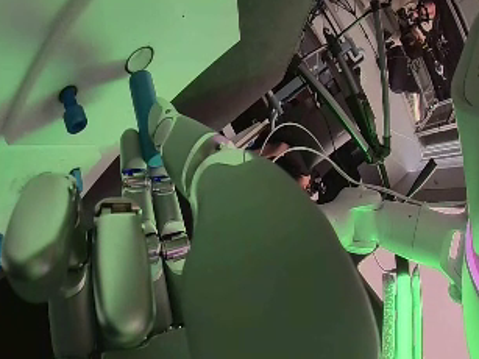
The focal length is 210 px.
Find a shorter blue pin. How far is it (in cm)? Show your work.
Pixel: (72, 110)
Endpoints: (68, 86), (78, 134)
Apparent size = √((78 - 68)² + (134 - 86)²) = 49 px
Actual size ≈ 2.4 cm
Depth = focal length · actual size / apparent size = 210 · 2.4 / 49 = 10.3 cm
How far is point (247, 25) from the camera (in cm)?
18.5
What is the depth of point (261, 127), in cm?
133.1
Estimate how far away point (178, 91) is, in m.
0.211
